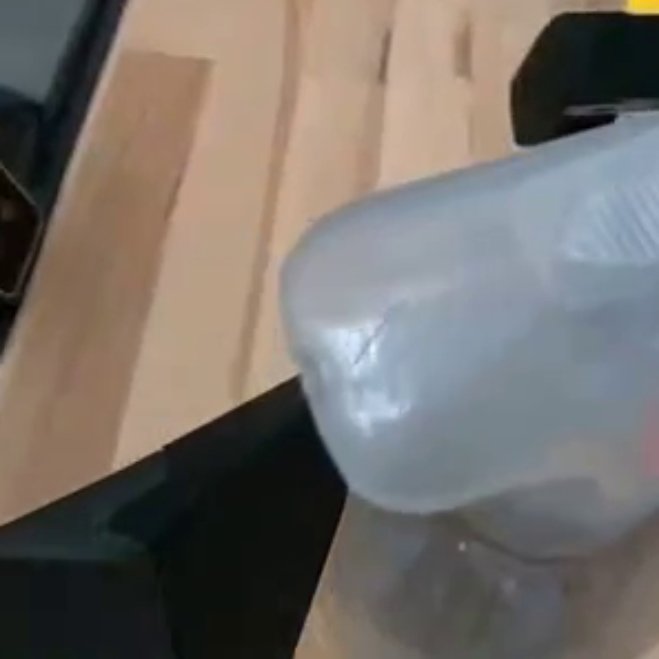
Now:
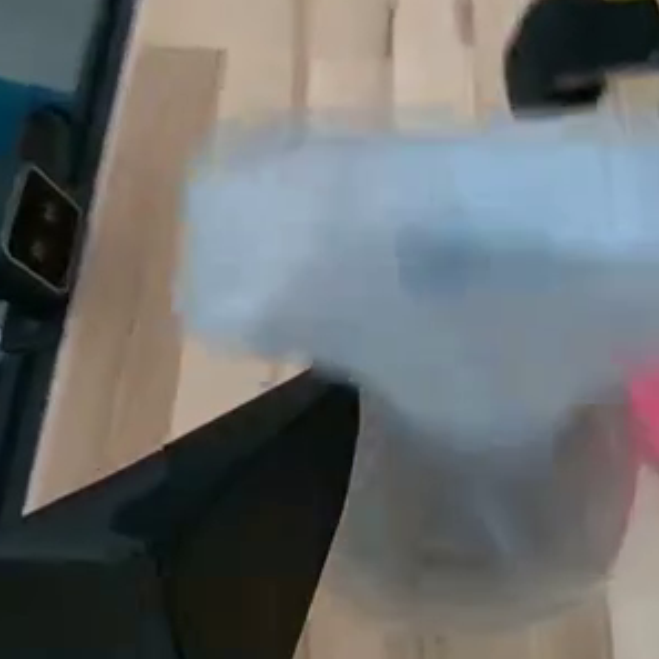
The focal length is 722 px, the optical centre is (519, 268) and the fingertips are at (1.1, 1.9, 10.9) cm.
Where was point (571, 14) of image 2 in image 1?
[593, 35]
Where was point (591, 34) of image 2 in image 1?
[611, 59]
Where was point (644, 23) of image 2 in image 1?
out of view
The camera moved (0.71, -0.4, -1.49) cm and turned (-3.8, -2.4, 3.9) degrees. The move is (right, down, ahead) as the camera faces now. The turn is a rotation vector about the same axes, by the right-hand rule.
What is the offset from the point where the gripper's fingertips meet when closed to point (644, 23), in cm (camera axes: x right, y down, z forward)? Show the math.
Match in image 1: out of view, so can't triangulate
Depth by eye ≈ 21.4 cm
Right of the camera = (x - centre x) × depth / focal length = (644 - 519) × 21.4 / 722 = 3.7 cm
Down from the camera = (y - centre y) × depth / focal length = (23 - 268) × 21.4 / 722 = -7.3 cm
Offset = (right, down, depth) - fingertips = (3.7, -7.3, 21.4) - (1.1, 1.9, 10.9) = (2.6, -9.2, 10.5) cm
Between the fingers? no
